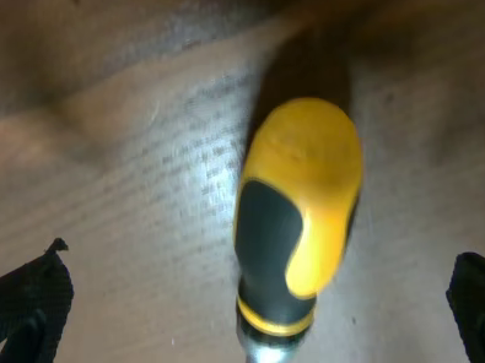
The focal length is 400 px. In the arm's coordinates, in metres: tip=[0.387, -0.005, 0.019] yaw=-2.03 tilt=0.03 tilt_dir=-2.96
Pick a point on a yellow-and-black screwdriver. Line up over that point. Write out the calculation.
Yellow-and-black screwdriver: at (300, 185)
Where the gripper would land: (255, 276)
Gap right in the picture ≈ 0.009 m
Gap up in the picture ≈ 0.027 m
Picture right, in the arm's axes = (cos(yaw), sin(yaw)) = (cos(-2.03), sin(-2.03)) = (-0.443, -0.896)
Picture up, in the arm's axes = (-sin(yaw), cos(yaw)) = (0.896, -0.443)
Move = gap right × picture right + gap up × picture up = 0.009 × (-0.443, -0.896) + 0.027 × (0.896, -0.443) = (0.020, -0.020) m
New position = tip + move = (0.387, -0.005) + (0.020, -0.020) = (0.407, -0.025) m
Length of the move = √(0.020² + (-0.020)²) = 0.028 m
Lined up to begin with (within 0.02 m)? 0.028 ≥ 0.02, so no
